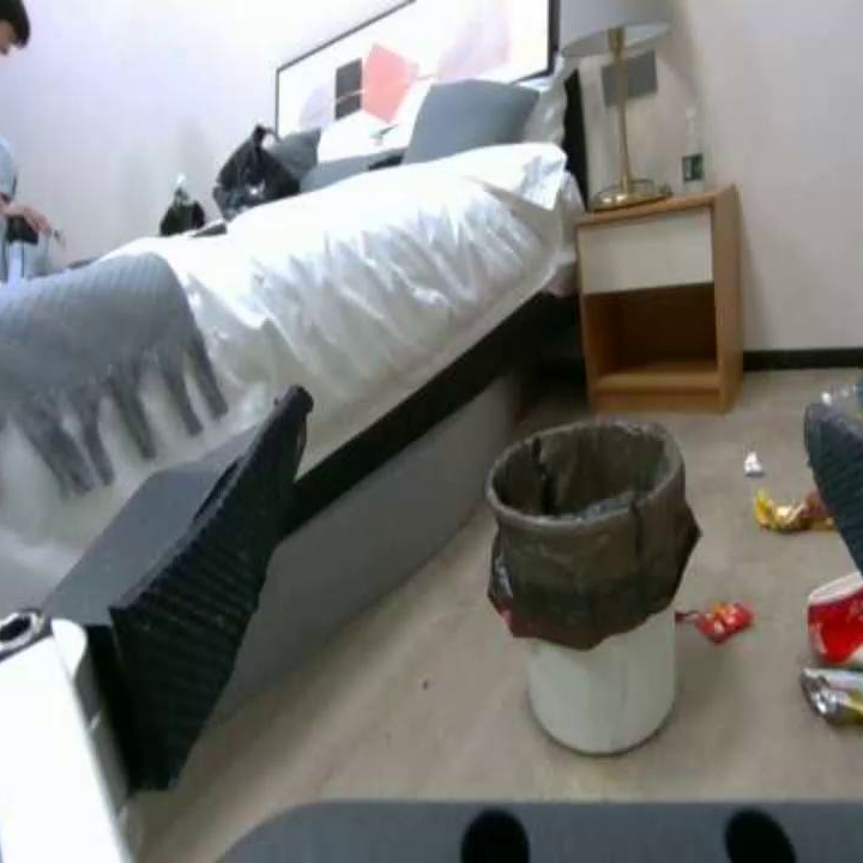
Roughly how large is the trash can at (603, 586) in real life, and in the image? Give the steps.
Actual size ≈ 24.1 cm
Edges: (489, 590), (678, 585)
Size in pixels = √((678 − 489)² + (590 − 585)²) = 189 px
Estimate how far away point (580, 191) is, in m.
1.881
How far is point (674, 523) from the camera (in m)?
0.674
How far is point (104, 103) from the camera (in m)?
3.146
